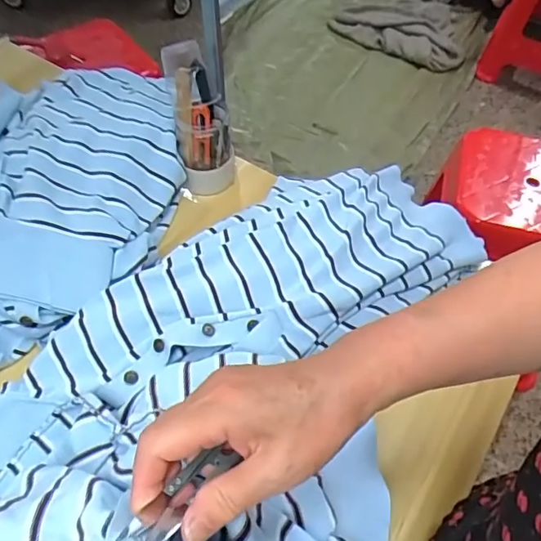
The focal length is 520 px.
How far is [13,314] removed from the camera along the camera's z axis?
1.851 feet

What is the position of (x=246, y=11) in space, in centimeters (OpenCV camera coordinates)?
(-10.5, -112.8, 228.9)

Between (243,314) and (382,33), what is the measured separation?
216.7 cm

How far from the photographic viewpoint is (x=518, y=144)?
3.857ft

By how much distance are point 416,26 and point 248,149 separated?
3.558ft

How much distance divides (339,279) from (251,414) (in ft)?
1.149

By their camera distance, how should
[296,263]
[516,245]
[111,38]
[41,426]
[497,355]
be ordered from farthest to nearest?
[111,38]
[516,245]
[296,263]
[41,426]
[497,355]

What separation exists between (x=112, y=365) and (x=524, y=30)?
222.3 cm

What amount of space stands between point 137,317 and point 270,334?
0.451 feet

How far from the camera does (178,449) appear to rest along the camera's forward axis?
0.239 meters

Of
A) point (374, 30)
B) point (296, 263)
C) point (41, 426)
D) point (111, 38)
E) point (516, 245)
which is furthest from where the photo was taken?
point (374, 30)

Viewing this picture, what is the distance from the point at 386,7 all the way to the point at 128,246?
231.7 cm

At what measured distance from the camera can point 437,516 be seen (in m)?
0.526

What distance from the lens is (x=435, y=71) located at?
2.224 metres

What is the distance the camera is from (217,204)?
72.2cm

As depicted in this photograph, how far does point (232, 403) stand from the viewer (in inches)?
9.50

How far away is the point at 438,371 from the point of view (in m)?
0.282

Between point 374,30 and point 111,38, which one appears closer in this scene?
point 111,38

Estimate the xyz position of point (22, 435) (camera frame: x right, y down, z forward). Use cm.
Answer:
(-24.0, 16.0, 50.7)

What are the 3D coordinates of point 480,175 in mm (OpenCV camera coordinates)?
(451, -204, 1123)

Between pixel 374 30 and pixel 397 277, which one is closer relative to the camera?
pixel 397 277

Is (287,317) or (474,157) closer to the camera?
(287,317)

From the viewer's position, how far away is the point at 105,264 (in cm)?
59.7
